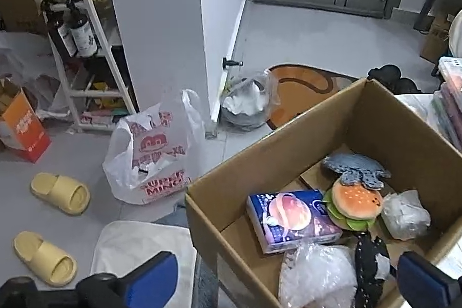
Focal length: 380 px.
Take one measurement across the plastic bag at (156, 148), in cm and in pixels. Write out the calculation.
Physical span ≈ 25.2 cm
Edge pixels: (140, 112), (176, 191)
Span in pixels = √((176 − 140)² + (191 − 112)²) = 87 px
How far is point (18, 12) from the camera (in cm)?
115.3
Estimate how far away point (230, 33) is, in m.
1.46
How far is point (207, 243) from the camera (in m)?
0.27
